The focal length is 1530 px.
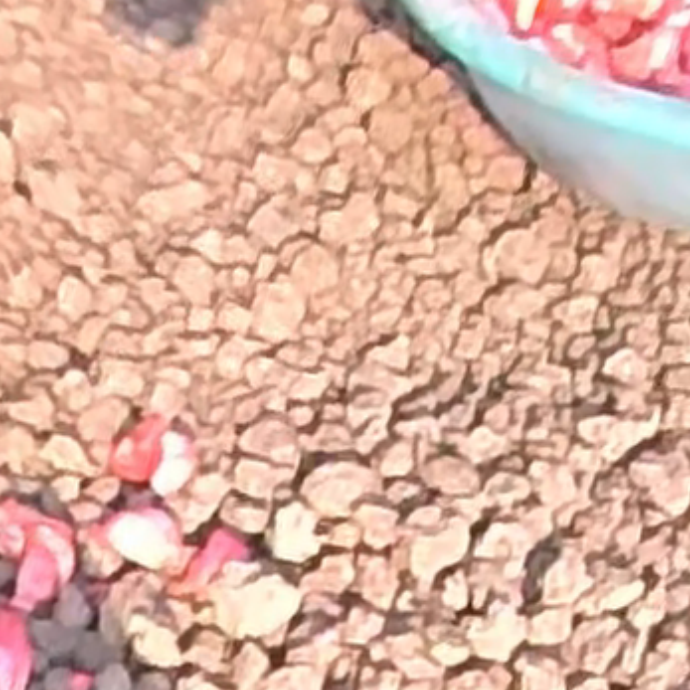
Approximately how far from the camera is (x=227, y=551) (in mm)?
545

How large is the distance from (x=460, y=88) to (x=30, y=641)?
1.055 feet

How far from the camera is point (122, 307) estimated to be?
2.068ft

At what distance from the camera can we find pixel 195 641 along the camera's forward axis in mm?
521

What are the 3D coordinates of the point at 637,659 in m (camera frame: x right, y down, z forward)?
(0.099, 0.107, 0.511)

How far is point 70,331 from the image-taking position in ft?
2.06

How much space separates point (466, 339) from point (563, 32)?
6.60 inches

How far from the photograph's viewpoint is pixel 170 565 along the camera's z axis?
542mm

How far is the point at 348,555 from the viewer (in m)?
0.54

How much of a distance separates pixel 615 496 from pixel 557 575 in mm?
45

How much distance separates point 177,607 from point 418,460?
103 millimetres

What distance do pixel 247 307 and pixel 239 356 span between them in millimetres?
23

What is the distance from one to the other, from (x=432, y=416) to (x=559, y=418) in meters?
0.05

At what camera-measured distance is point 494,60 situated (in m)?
0.56

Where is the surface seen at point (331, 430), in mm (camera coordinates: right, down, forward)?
(-5, 33, 581)

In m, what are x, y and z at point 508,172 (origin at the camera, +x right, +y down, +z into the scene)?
(0.073, -0.077, 0.683)

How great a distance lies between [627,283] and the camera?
0.63 meters

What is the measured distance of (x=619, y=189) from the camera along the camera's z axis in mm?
590
